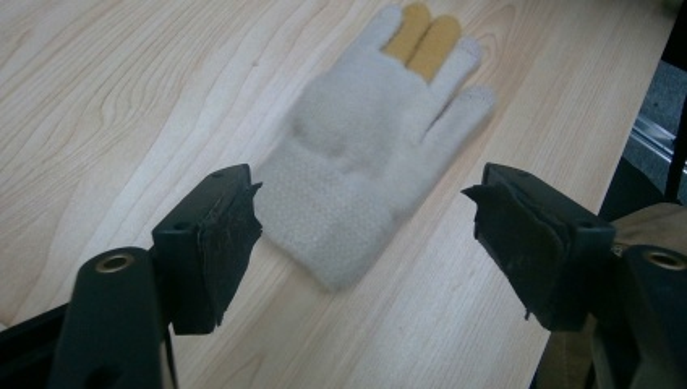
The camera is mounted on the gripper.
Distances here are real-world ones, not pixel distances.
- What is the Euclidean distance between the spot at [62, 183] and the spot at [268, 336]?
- 13.7 cm
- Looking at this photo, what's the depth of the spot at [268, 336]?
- 17.6 cm
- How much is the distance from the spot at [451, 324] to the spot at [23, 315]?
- 21.1 cm
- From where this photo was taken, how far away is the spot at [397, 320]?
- 18.6 cm
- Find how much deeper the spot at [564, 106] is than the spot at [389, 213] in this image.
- 5.2 cm
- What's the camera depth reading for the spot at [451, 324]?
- 18.9 cm
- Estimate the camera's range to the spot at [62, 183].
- 18.7 cm
